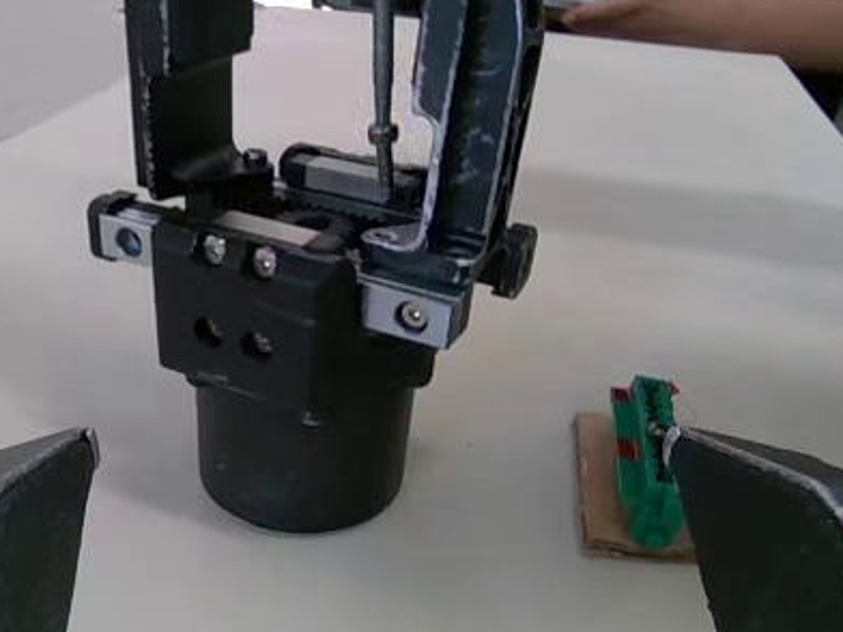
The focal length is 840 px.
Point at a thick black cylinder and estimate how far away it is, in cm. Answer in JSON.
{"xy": [282, 471], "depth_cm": 17.1}
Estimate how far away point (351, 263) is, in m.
0.142
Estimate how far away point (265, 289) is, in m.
0.141
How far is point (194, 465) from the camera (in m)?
0.203
